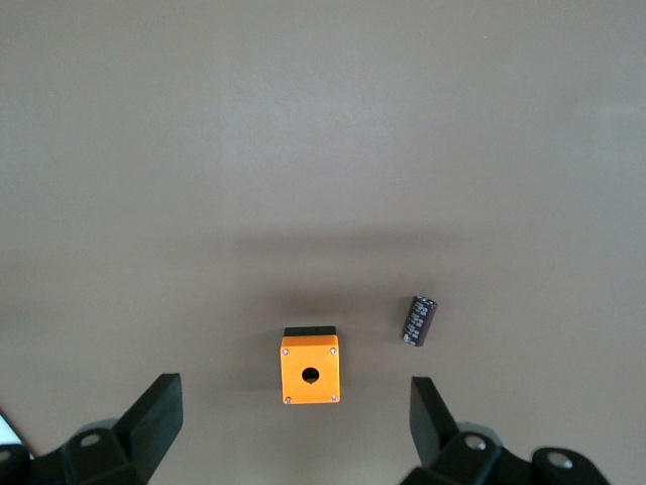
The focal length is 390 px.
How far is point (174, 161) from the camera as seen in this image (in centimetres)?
49.1

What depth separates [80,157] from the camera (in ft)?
1.60

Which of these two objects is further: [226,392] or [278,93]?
[226,392]

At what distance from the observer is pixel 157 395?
13.0 centimetres

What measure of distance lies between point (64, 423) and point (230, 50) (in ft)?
1.85

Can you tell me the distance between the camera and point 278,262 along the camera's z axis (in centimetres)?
51.9

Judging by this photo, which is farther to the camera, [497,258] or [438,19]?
[497,258]

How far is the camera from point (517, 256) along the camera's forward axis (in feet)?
1.72

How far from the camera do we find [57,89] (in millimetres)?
472

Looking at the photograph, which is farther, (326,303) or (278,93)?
(326,303)

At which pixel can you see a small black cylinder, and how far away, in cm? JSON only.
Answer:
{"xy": [419, 320], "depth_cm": 51.2}

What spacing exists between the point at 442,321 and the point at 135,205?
0.44 m

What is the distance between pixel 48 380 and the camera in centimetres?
54.4

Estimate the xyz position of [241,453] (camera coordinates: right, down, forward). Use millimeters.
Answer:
(-124, 309, 573)

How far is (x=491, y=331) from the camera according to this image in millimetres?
545

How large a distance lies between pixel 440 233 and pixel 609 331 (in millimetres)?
288

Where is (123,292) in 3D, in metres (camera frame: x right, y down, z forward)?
(-0.271, 0.065, 0.522)

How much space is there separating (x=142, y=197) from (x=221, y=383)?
276mm
